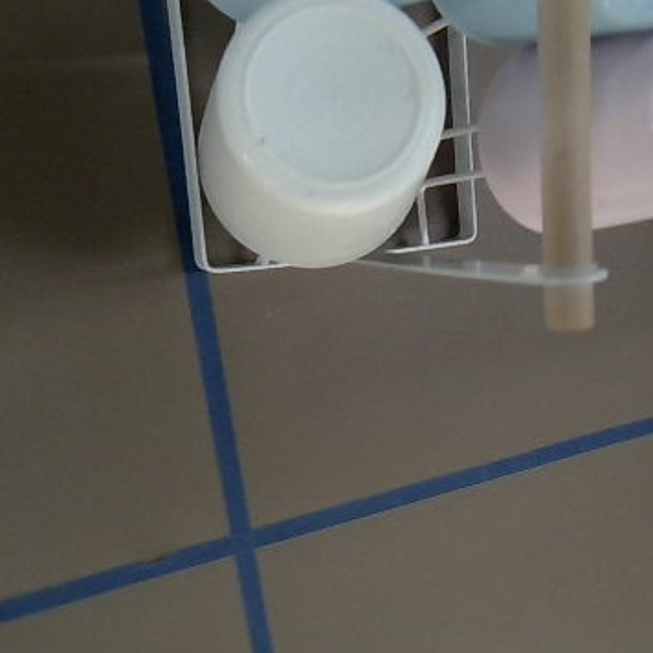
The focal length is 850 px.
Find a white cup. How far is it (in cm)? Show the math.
Location: (323, 116)
Edge pixels: (214, 84), (427, 169)
Size in the image = √((427 - 214)² + (169 - 84)²) = 229 px
Actual size ≈ 5.7 cm
Depth = focal length × actual size / size in the image = 850 × 5.7 / 229 = 21.2 cm
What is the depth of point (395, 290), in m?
0.401
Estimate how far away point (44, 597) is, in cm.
36.0
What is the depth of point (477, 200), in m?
0.411
